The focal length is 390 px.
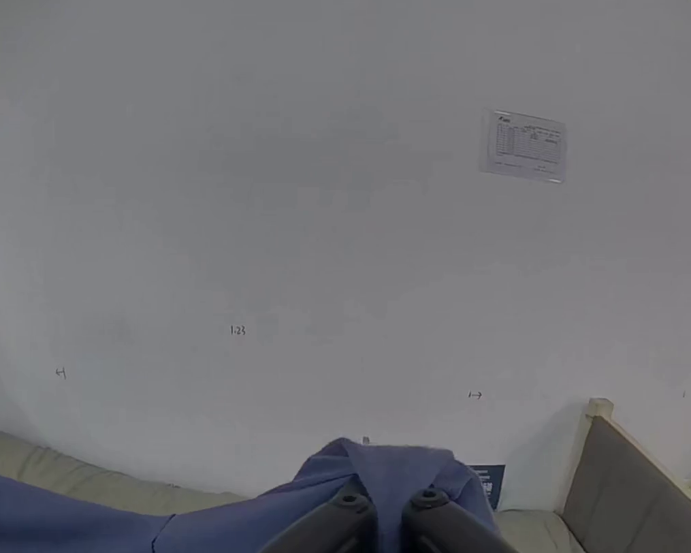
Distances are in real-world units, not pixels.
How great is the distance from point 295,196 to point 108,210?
0.539 metres

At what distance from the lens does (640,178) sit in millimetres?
813

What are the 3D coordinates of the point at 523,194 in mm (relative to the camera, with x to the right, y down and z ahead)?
(422, -206, 855)

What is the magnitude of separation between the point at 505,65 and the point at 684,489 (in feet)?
3.359

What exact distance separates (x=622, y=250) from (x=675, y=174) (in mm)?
303

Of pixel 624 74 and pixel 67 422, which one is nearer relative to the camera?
pixel 624 74

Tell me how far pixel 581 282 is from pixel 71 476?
5.090ft

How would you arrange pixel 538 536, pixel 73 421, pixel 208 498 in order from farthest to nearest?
1. pixel 73 421
2. pixel 208 498
3. pixel 538 536

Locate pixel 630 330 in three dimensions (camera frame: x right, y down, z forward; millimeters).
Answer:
(774, 133, 855)

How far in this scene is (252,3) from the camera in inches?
33.72

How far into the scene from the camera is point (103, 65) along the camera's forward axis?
0.908 metres

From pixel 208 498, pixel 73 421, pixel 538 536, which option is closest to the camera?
pixel 538 536

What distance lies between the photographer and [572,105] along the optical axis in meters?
0.815

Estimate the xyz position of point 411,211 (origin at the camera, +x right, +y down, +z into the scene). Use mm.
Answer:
(151, -153, 883)

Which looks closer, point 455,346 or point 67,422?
point 455,346

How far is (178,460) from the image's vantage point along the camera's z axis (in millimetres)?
994

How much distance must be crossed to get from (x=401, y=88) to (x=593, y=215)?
572mm

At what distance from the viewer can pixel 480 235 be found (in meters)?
0.874

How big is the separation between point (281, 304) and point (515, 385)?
0.628 m

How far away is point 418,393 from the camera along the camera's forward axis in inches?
36.42

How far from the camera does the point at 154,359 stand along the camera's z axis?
971 mm

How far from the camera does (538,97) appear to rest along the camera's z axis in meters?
0.823
